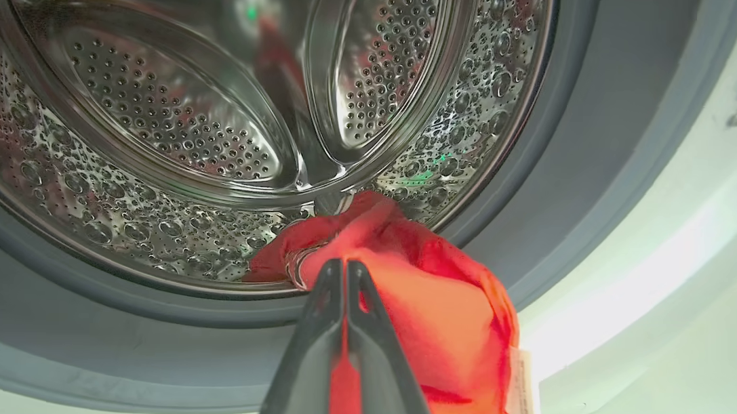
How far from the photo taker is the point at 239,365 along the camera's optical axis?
195mm

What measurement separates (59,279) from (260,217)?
1.017ft

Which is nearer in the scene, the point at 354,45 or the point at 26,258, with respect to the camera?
the point at 26,258

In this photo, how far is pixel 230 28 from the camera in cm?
38.0

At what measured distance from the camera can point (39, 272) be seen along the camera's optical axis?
146mm

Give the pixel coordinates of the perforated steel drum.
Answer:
[173,112]

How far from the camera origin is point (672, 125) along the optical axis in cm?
13.5

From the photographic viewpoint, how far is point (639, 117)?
136 millimetres

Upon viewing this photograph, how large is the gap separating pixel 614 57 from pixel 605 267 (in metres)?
0.117

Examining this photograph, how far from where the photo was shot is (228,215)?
1.455ft

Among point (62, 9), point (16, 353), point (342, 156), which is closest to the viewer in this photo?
point (16, 353)

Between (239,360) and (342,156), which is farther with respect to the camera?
(342,156)

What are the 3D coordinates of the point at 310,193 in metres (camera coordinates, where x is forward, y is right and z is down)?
(0.505, -0.088, -0.020)

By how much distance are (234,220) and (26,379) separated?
31.3 cm

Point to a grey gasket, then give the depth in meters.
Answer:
(18, 329), 0.129 meters

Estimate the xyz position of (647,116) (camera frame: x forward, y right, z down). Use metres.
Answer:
(0.133, 0.109, -0.035)

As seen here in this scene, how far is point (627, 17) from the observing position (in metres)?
0.128

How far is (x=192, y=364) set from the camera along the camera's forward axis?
18.2 centimetres

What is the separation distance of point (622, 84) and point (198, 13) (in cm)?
40.4
